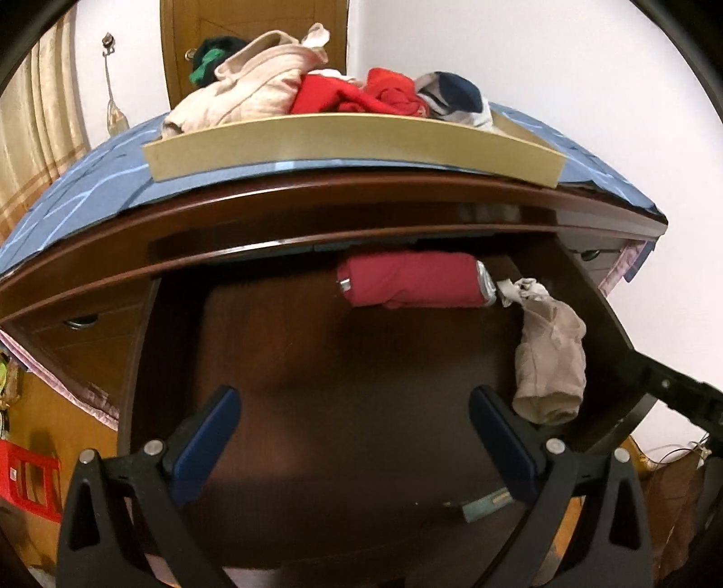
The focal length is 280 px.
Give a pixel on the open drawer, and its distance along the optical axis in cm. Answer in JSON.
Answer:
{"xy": [316, 362], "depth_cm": 23.5}

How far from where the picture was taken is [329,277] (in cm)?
29.3

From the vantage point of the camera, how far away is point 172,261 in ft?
0.549

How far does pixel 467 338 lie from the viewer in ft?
0.832

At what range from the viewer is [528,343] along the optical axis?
222mm

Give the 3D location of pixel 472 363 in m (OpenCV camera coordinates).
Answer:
(0.111, 0.050, 0.238)

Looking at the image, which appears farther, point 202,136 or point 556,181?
point 556,181

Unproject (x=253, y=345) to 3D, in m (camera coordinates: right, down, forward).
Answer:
(-0.091, 0.033, 0.240)

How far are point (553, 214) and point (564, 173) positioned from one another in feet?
0.147

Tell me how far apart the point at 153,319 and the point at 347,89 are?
0.660ft

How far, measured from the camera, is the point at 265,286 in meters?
0.283

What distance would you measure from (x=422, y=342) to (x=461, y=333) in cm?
4.3

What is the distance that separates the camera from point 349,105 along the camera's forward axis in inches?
5.00

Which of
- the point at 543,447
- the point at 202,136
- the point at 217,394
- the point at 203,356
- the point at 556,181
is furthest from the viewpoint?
the point at 203,356

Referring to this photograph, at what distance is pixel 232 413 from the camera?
9.7 centimetres

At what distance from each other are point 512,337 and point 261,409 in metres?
0.253

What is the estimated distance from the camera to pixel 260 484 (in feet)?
0.549

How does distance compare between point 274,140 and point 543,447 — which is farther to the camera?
point 274,140
